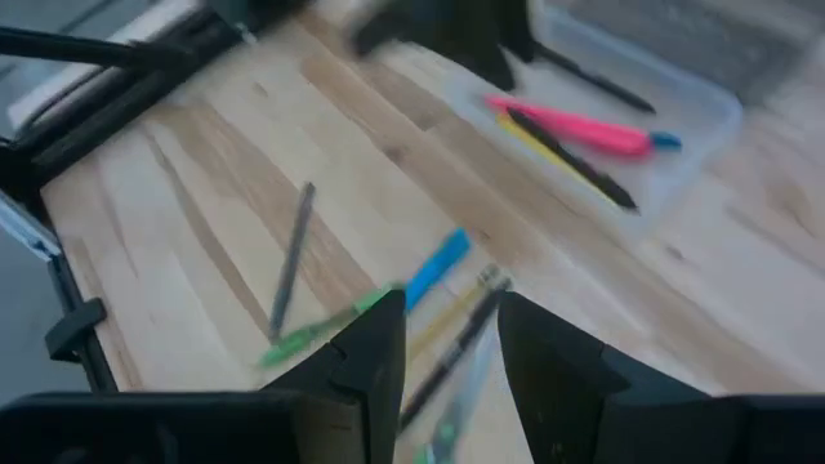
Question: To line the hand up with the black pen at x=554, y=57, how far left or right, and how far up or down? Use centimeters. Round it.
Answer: It needs 13 centimetres right and 7 centimetres up.

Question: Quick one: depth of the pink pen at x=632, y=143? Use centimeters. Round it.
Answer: Roughly 35 centimetres.

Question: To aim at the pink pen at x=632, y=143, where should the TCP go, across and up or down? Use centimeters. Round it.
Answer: Translate 17 centimetres right and 0 centimetres up.

